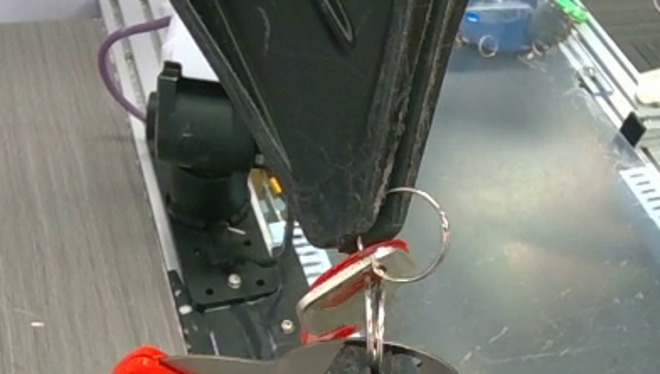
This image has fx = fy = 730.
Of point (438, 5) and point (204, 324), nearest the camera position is point (438, 5).
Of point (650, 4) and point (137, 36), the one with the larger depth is point (650, 4).
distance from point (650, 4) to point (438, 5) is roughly 113.5 inches
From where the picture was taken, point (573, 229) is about 26.6 inches away.
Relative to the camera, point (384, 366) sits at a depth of 5.0 inches.
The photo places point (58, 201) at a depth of 23.8 inches.
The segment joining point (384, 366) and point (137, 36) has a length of 27.1 inches.
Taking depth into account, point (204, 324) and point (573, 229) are 14.0 inches apart.
